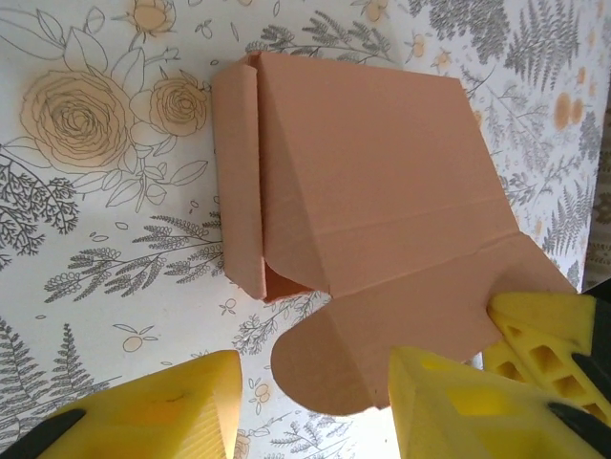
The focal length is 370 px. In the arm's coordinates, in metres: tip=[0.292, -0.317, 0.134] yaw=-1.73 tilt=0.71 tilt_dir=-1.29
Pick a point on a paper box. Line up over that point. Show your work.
Paper box: pixel (361, 191)
Where the gripper would land: (171, 270)
Gap right in the picture ~ 0.060 m
Gap up in the picture ~ 0.039 m
Picture right, in the arm's axes = (cos(yaw), sin(yaw)) = (cos(-1.73), sin(-1.73)) = (-0.159, -0.987)
Picture up, in the arm's axes = (-sin(yaw), cos(yaw)) = (0.987, -0.159)
Move = gap right * picture right + gap up * picture up = 0.060 * (-0.159, -0.987) + 0.039 * (0.987, -0.159) = (0.029, -0.065) m
Target = tip + move = (0.292, -0.317) + (0.029, -0.065) = (0.321, -0.382) m
Length of the move = sqrt(0.029**2 + (-0.065)**2) = 0.071 m
Lined up before the move (within 0.02 m)? 0.071 >= 0.02, so no
